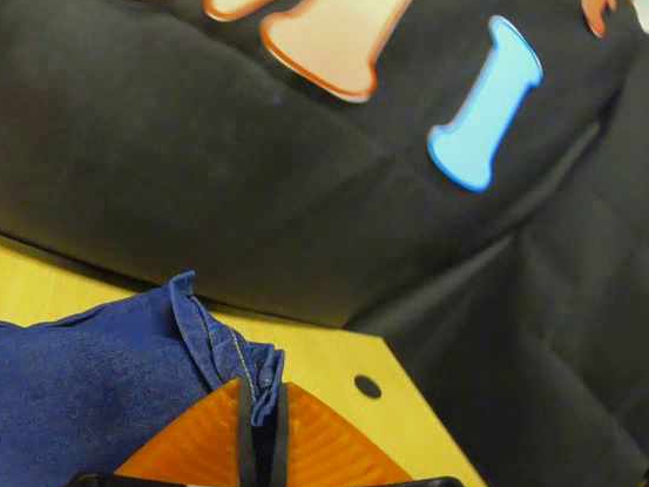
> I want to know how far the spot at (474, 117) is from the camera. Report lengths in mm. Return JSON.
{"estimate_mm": 444}
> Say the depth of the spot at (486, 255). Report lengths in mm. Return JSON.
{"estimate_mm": 676}
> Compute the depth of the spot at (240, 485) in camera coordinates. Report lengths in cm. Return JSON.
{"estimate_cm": 7}
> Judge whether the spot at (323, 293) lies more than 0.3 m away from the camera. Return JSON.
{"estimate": true}
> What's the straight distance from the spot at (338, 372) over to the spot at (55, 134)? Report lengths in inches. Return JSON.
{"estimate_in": 18}
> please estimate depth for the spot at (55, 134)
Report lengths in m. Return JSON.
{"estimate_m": 0.26}
